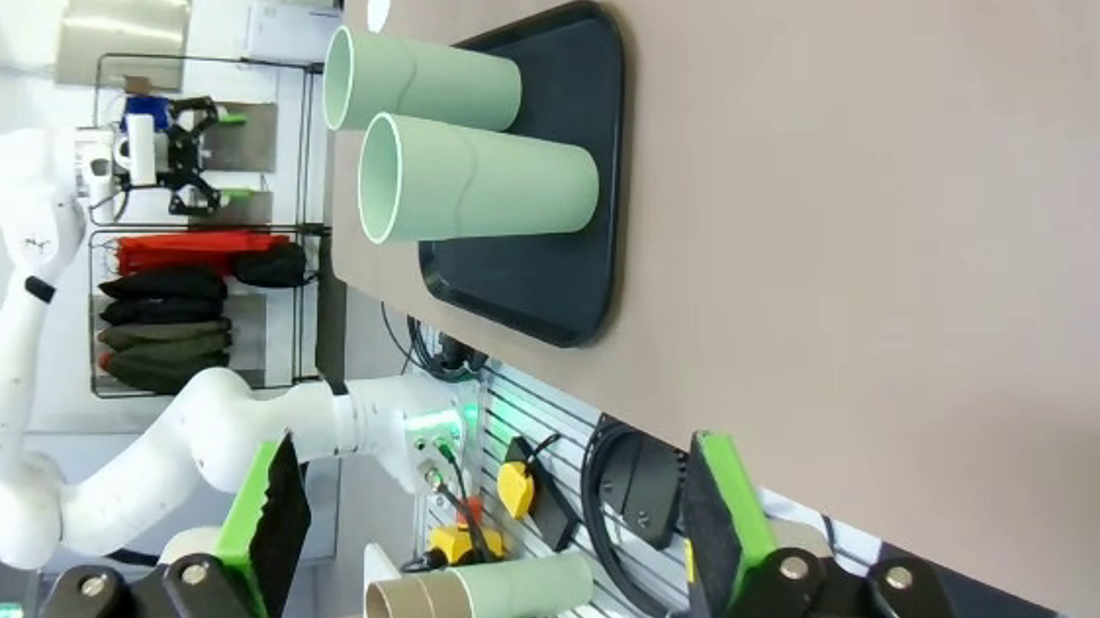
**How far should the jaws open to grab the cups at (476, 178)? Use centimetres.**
Approx. 7.5 cm

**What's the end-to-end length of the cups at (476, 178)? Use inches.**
Approx. 6.9 in

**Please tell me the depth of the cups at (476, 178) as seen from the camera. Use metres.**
Approx. 0.457 m

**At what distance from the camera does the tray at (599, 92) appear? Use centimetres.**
Approx. 50.7 cm

